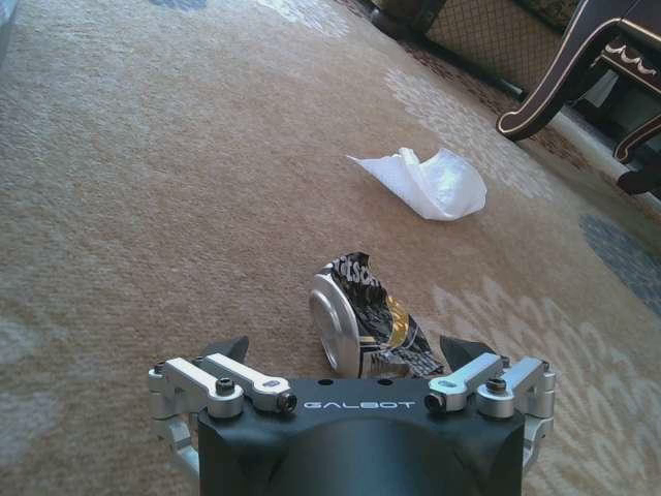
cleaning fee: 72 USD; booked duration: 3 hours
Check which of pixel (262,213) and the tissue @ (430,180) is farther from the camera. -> The tissue @ (430,180)
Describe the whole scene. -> A robot gripper is held over a beige patterned carpet, with a crushed can just in front of it. A crumpled white sheet, perhaps a tissue, lies a little further away. Dark furniture with a curved, gold-trimmed leg stands in the upper right.
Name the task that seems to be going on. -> Picking up litter
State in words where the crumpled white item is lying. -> It is on the carpet, beyond the crushed can as seen from the gripper.
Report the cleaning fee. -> 72 USD
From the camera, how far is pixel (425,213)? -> ~460 millimetres
